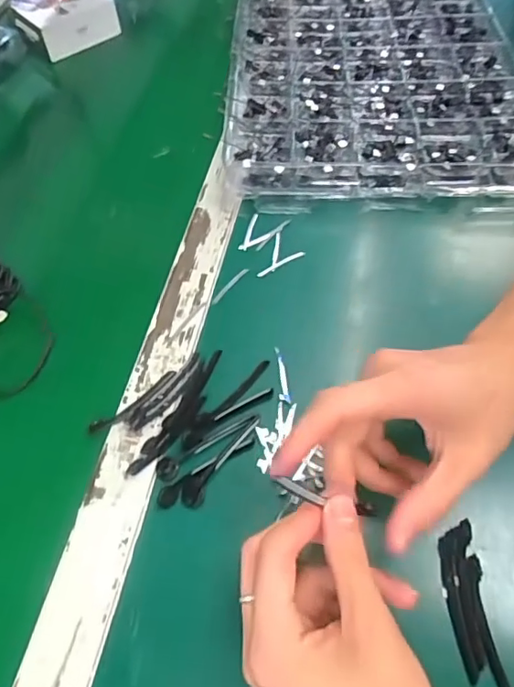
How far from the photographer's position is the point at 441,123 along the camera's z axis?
20.36 inches

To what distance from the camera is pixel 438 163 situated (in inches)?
18.87

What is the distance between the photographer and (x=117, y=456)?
0.37m

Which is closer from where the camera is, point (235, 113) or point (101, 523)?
point (101, 523)

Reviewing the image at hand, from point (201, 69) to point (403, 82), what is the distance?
55.5 cm

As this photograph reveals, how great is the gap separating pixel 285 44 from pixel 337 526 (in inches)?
21.54

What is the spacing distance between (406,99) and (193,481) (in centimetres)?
42.9

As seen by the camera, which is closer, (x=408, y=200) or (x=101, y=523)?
(x=101, y=523)

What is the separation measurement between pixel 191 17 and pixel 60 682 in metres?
0.94

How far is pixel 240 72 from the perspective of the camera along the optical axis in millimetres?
562

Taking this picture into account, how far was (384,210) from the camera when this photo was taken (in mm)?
486

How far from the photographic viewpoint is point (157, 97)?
1.03m

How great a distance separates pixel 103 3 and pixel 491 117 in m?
0.50

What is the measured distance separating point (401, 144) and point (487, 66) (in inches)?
6.76

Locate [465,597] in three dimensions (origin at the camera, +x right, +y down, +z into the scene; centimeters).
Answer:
(11.7, 14.2, 32.3)

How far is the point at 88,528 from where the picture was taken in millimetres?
344

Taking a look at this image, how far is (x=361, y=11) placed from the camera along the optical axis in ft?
2.11

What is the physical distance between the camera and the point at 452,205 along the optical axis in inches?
18.94

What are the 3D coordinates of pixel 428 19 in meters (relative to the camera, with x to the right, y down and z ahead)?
(0.205, -0.386, 0.620)

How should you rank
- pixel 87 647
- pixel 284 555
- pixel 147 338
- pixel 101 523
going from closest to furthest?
1. pixel 284 555
2. pixel 87 647
3. pixel 101 523
4. pixel 147 338

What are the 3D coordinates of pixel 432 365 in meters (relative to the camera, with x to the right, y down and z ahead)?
(0.093, 0.011, 0.293)

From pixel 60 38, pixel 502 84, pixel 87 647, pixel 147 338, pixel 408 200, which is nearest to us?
pixel 87 647
